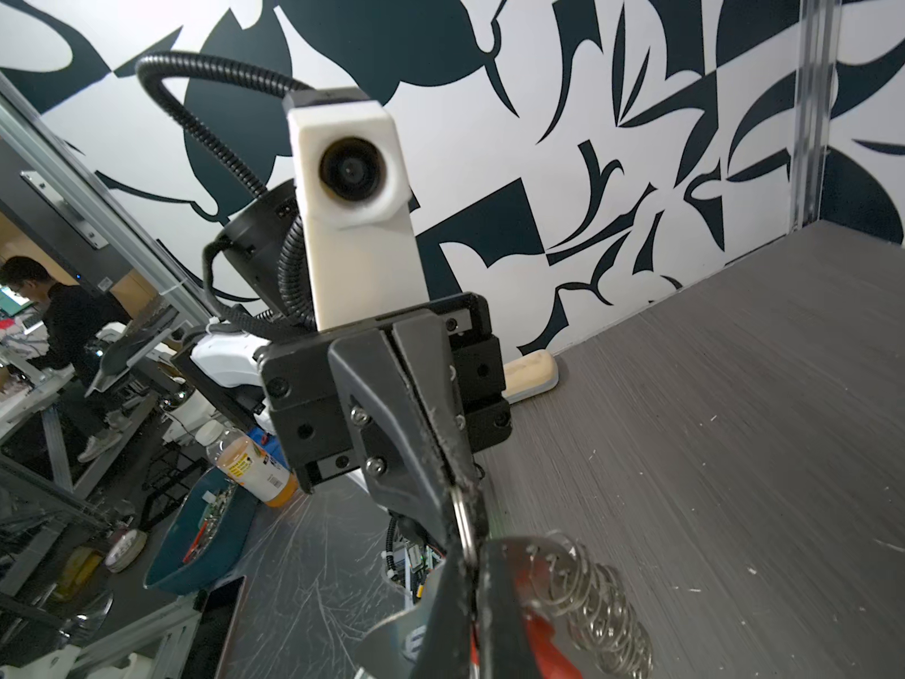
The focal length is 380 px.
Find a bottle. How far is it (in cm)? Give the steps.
Pixel: (232, 451)
Edges: (202, 426), (288, 498)
Apparent size = √((288 − 202)² + (498 − 426)²) = 112 px
True size ≈ 20.0 cm
Depth = focal length × true size ÷ apparent size = 380 × 20.0 ÷ 112 = 67.9 cm
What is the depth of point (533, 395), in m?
0.669
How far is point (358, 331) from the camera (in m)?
0.151
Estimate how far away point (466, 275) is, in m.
0.688
